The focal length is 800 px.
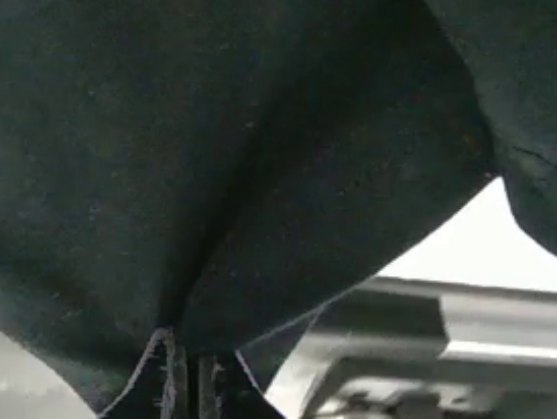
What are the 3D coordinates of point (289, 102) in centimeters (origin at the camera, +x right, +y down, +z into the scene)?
(0.2, -1.9, 14.5)

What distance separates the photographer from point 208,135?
14.6 centimetres

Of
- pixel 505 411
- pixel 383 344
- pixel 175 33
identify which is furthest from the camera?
pixel 505 411

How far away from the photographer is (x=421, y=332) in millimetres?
289

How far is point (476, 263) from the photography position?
0.243m

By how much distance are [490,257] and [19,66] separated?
0.510 ft

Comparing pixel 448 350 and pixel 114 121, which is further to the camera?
pixel 448 350

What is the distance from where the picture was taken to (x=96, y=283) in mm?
157

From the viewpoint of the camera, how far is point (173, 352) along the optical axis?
0.404 ft

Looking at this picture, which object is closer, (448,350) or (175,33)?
(175,33)

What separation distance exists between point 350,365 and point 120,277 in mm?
161

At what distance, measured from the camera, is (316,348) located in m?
0.285

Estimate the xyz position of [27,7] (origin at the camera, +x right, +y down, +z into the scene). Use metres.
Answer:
(-0.041, -0.033, 0.128)

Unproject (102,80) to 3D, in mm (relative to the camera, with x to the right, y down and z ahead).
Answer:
(-31, -23, 139)

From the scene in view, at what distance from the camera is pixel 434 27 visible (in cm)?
14.1

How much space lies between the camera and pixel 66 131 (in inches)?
5.65

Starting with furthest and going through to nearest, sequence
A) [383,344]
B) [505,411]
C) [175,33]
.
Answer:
[505,411] > [383,344] > [175,33]

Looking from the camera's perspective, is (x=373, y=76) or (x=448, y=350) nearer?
(x=373, y=76)

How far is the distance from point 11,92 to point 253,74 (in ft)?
0.140

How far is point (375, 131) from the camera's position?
5.72 inches

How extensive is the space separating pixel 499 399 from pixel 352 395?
0.187 feet

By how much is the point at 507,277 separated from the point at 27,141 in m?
0.162

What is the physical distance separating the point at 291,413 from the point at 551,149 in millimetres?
216
